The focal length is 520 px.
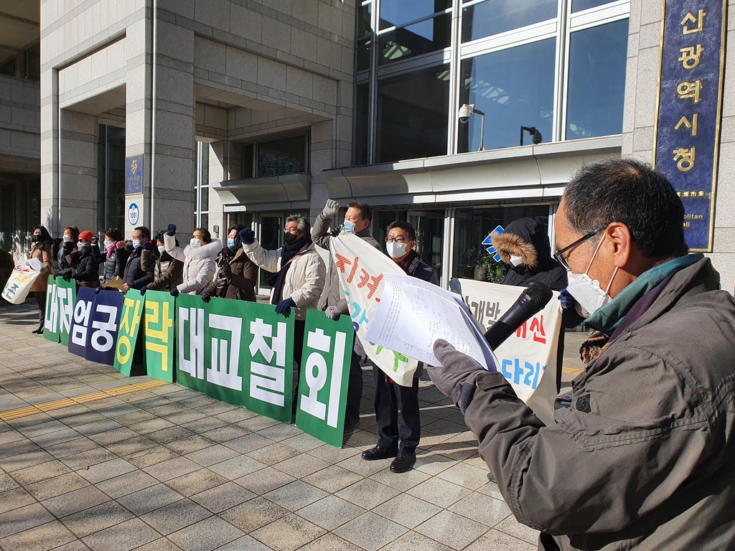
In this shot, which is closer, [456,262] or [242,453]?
[242,453]

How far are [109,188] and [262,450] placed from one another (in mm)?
18151

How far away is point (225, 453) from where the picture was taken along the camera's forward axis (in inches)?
166

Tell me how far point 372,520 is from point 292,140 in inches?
508

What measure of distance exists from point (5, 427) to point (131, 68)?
831cm

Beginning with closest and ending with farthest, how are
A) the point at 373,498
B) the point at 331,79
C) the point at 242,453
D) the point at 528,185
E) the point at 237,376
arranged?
1. the point at 373,498
2. the point at 242,453
3. the point at 237,376
4. the point at 528,185
5. the point at 331,79

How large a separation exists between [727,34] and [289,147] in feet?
35.1

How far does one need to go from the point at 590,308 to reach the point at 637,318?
3.36 feet

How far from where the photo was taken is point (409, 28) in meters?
12.7

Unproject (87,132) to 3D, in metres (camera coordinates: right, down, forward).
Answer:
(-7.55, -3.86, 13.95)

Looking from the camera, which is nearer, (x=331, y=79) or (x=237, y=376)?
(x=237, y=376)

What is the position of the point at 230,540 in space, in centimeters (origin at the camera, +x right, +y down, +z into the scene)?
(-78, 152, 297)

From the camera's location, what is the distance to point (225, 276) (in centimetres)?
699

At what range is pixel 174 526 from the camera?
3105 mm

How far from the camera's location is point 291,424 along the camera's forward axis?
16.1 ft

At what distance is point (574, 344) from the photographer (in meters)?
9.47

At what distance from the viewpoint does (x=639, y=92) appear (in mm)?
7316

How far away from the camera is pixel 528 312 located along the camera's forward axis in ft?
5.07

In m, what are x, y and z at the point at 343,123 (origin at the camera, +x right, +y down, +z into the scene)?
(-0.62, -3.94, 13.45)

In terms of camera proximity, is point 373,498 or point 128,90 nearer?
point 373,498

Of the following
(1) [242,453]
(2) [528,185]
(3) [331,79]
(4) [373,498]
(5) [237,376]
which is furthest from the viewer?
(3) [331,79]

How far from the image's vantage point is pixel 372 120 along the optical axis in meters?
13.4

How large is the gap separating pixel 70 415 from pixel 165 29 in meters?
8.30
